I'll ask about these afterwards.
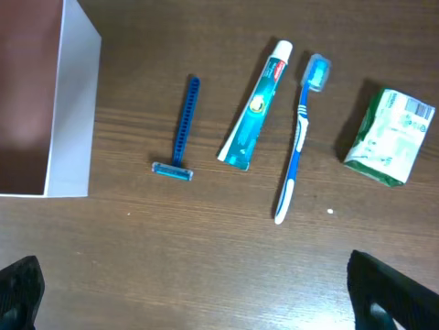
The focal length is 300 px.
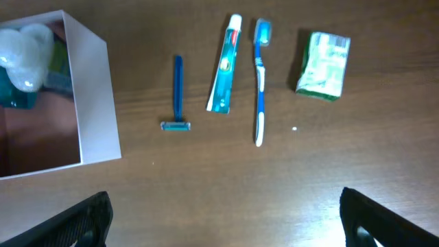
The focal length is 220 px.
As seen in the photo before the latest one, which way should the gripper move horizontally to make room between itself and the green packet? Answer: left
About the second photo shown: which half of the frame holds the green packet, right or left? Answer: right
